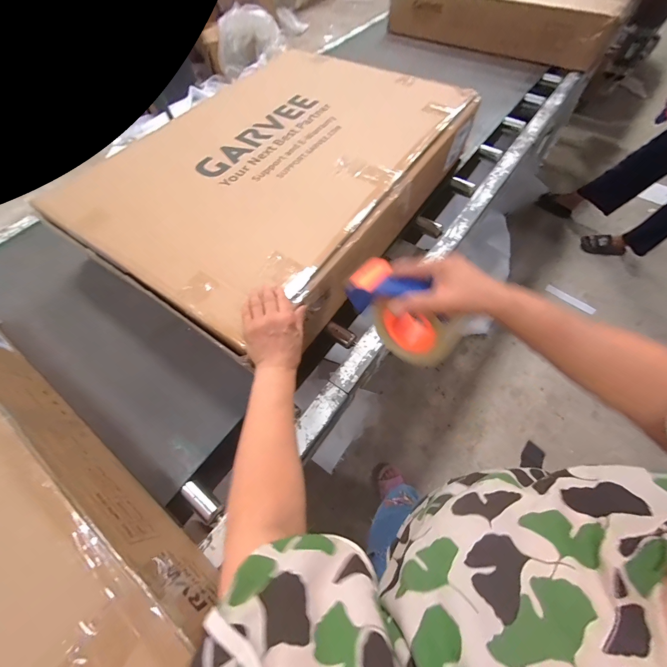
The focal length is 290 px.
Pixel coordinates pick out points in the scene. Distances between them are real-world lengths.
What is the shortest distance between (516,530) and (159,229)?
0.658 metres

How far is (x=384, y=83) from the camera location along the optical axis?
79.7cm

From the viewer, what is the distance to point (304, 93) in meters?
0.810

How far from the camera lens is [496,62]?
3.995 ft

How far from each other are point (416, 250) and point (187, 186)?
0.565 meters

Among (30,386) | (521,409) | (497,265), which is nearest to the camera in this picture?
(30,386)

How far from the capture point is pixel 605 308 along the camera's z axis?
1.560 meters

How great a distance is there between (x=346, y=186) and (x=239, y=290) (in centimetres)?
30.3

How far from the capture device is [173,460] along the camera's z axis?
50.3cm

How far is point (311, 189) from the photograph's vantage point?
1.883 feet

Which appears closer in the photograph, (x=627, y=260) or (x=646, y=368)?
(x=646, y=368)

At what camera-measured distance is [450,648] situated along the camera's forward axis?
0.150 m

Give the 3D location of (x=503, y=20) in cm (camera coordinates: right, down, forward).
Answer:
(68.1, -125.8, 116.5)

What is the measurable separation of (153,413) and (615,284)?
7.275ft

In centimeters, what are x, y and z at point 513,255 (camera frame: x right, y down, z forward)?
(100.3, -43.3, 161.3)

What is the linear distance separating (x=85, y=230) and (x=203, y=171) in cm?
25.7

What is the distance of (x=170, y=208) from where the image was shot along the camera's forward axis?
57.8 centimetres

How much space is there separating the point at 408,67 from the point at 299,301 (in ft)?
4.498

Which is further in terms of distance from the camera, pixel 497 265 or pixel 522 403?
pixel 497 265

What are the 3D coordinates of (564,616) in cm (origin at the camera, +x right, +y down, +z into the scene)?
(11.2, 13.8, 14.1)

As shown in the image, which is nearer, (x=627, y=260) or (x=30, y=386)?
(x=30, y=386)

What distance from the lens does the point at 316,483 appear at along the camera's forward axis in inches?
42.19

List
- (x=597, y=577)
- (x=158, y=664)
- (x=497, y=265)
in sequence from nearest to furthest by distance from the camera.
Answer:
(x=597, y=577) < (x=158, y=664) < (x=497, y=265)
